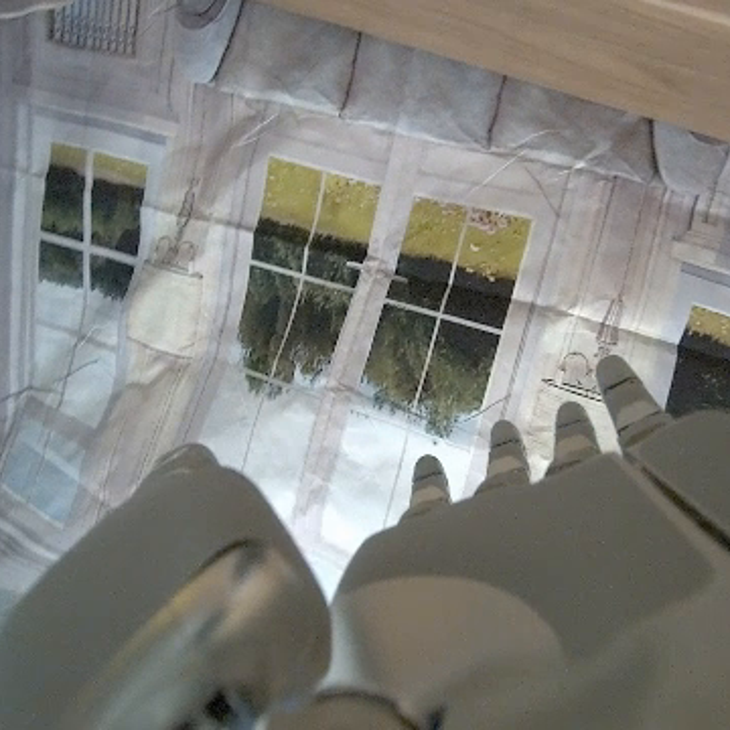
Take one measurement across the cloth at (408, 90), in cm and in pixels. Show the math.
Physical size ≈ 17.9 cm
Edge pixels: (353, 77), (493, 112)
Size in the image = √((493 − 353)² + (112 − 77)²) = 144 px
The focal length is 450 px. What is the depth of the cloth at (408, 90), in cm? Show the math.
Distance from the camera = focal length × physical size ÷ size in the image = 450 × 17.9 ÷ 144 = 55.9 cm
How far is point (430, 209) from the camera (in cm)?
55.5
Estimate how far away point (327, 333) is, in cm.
57.0
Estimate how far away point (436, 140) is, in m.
0.550
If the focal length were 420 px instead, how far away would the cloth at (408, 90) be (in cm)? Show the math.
Distance from the camera = focal length × physical size ÷ size in the image = 420 × 17.9 ÷ 144 = 52.2 cm
